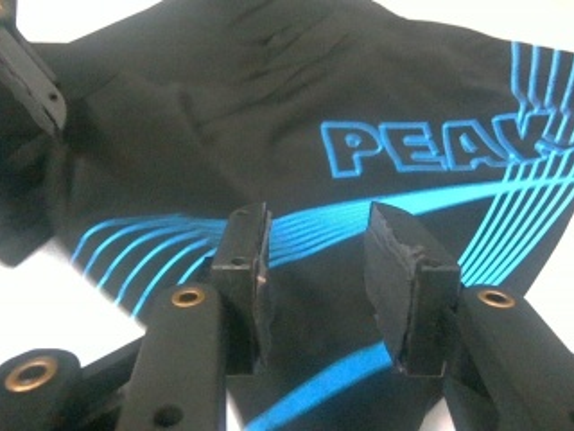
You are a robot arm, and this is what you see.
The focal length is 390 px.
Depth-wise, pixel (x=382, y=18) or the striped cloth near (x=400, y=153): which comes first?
The striped cloth near (x=400, y=153).

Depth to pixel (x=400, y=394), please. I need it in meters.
Roughly 0.146 meters.

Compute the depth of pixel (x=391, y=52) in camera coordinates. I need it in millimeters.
Roughly 278 millimeters.

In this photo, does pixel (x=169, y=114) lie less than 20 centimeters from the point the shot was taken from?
No.

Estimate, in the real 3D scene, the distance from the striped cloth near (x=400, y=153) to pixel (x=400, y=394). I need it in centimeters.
Roughly 13.0 centimeters.

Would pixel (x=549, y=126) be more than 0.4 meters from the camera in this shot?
No.

